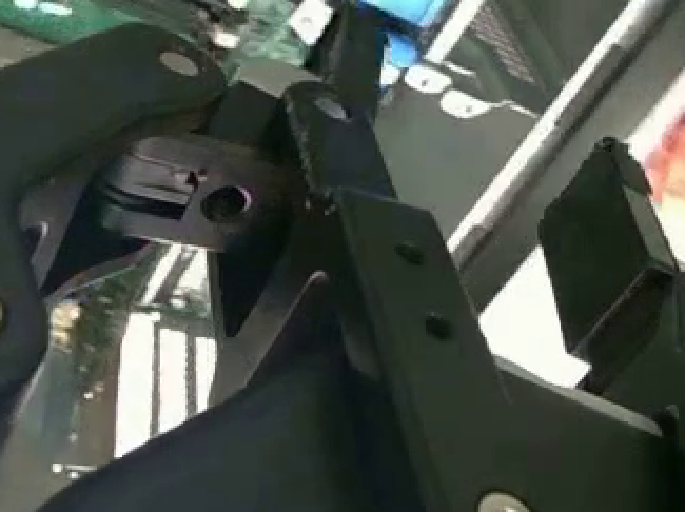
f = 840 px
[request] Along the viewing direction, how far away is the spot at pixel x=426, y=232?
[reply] 8.9 cm.
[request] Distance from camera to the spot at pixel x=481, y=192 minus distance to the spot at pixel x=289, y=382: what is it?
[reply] 20.1 cm.
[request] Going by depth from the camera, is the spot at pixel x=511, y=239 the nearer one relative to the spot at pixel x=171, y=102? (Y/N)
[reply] N.
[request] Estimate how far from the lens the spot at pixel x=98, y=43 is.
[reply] 9.9 cm.
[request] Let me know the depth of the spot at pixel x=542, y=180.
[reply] 26.2 cm.
